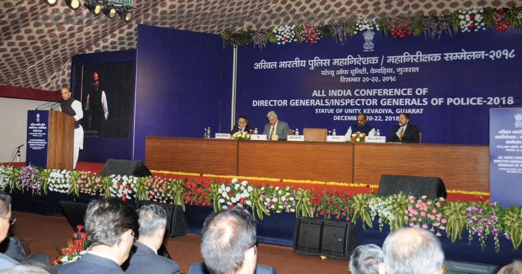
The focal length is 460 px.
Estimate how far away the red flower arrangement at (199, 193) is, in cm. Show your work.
Opposite edges: (182, 192), (210, 192)
Actual span: about 31.1 cm
Span in pixels = 210 - 182 = 28 px
Distance = focal length * actual span / span in pixels = 460 * 31.1 / 28 = 510.9 cm
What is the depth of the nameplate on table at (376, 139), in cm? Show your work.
Opposite edges: (365, 139), (385, 139)
Actual span: about 31.1 cm
Span in pixels = 385 - 365 = 20 px
Distance = focal length * actual span / span in pixels = 460 * 31.1 / 20 = 715.3 cm
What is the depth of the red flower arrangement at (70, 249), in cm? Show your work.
Opposite edges: (84, 227), (54, 265)
Actual span: about 32.6 cm
Span in pixels = sqrt((84 - 54)^2 + (265 - 227)^2) = 48 px
Distance = focal length * actual span / span in pixels = 460 * 32.6 / 48 = 312.4 cm
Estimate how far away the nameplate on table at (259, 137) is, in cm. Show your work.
Opposite edges: (250, 137), (266, 137)
Actual span: about 27.5 cm
Span in pixels = 266 - 250 = 16 px
Distance = focal length * actual span / span in pixels = 460 * 27.5 / 16 = 790.6 cm
